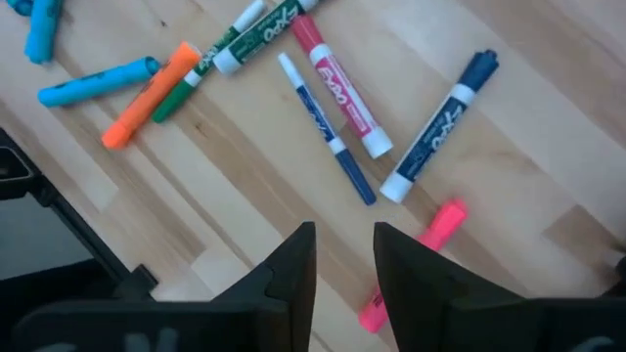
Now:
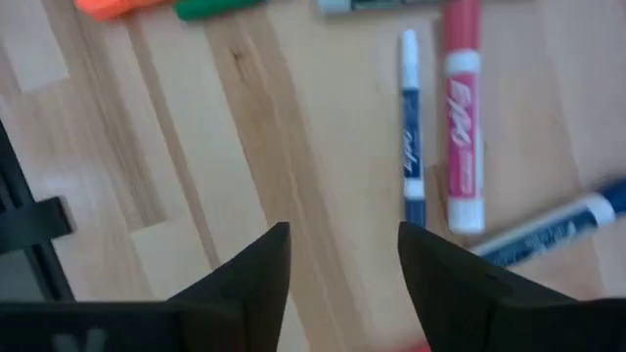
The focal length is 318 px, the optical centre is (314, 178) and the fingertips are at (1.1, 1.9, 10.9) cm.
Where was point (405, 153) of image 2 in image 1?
[317, 127]
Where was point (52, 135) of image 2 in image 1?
[123, 228]
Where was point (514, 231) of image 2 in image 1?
[415, 138]
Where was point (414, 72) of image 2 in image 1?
[296, 76]
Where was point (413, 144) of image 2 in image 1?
[318, 119]
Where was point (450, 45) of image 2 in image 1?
[307, 49]
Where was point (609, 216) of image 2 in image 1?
[468, 93]
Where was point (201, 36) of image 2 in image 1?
[174, 126]
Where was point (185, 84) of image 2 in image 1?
[179, 159]
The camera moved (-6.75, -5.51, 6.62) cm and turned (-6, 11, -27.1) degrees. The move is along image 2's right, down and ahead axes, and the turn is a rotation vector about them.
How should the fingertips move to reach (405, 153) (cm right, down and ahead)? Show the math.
In image 1: (317, 127)
Lens distortion: small
Without the rotation = (317, 127) rotated by (6, -11, 27.1) degrees = (289, 85)
Disparity in x = 289 - 405 = -116 px
Pixels from centre = 289 - 314 = -25 px
Depth = (focal length × move right - pixels from centre × move ahead) / disparity = (318 × (-6.75) - (-25) × 6.62) / (-116) = (-2146.5 - (-165.5)) / (-116) = -1981 / (-116) = 17.1 cm
Right of the camera = (x - centre x) × depth / focal length = (405 - 314) × 17.1 / 318 = 4.9 cm
Down from the camera = (y - centre y) × depth / focal length = (153 - 178) × 17.1 / 318 = -1.3 cm
From the fingertips = (right, down, depth) - fingertips = (4.9, -1.3, 17.1) - (1.1, 1.9, 10.9) = (3.8, -3.2, 6.2) cm
Between the fingers? no
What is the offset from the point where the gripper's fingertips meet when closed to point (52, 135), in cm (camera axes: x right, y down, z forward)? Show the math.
In image 1: (123, 228)
Lens distortion: small
Without the rotation = (123, 228) rotated by (6, -11, 27.1) degrees = (35, 78)
Disparity in y = 78 - 135 = -57 px
Pixels from centre = 78 - 178 = -100 px
Depth = (focal length × move down - pixels from centre × move ahead) / disparity = (318 × (-5.51) - (-100) × 6.62) / (-57) = (-1752.18 - (-662)) / (-57) = -1090.18 / (-57) = 19.1 cm
Right of the camera ≈ -15.9 cm
Down from the camera ≈ -2.6 cm
From the fingertips = (right, down, depth) - fingertips = (-15.9, -2.6, 19.1) - (1.1, 1.9, 10.9) = (-17.0, -4.5, 8.2) cm
Between the fingers? no
